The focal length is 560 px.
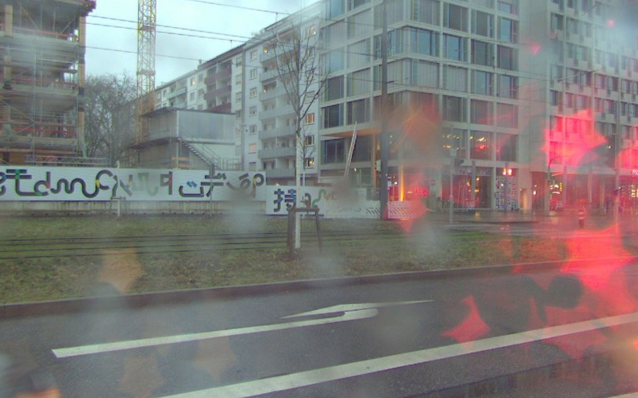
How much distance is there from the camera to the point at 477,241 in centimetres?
1541

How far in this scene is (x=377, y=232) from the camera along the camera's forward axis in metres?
19.2

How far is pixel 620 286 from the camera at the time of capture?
6272mm

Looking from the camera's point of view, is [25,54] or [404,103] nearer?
[25,54]

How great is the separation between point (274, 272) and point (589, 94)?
7234 centimetres

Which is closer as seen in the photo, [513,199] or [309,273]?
[309,273]

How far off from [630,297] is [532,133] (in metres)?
64.9

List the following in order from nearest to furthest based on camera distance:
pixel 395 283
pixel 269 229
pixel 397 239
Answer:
pixel 395 283 < pixel 397 239 < pixel 269 229

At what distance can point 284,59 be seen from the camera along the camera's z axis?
11.7 m

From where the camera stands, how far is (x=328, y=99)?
215 ft

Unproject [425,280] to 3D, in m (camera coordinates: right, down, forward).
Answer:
(1.65, 1.24, 9.14)

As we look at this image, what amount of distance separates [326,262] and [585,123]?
7038 cm

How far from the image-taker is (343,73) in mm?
63305

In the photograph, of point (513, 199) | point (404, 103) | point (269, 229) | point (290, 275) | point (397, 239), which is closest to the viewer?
point (290, 275)

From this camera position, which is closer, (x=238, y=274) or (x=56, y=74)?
(x=238, y=274)

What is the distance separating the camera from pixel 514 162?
66456 millimetres

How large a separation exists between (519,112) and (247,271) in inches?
2523

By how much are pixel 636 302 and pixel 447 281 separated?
3.33 metres

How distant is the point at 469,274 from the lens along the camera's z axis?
9.80 meters

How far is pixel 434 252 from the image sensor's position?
1227cm

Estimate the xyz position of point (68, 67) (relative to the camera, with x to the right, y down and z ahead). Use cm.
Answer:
(-1909, -960, 4066)

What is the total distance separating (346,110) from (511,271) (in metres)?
54.4

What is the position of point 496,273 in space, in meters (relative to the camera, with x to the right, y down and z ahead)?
(3.02, 1.23, 10.11)
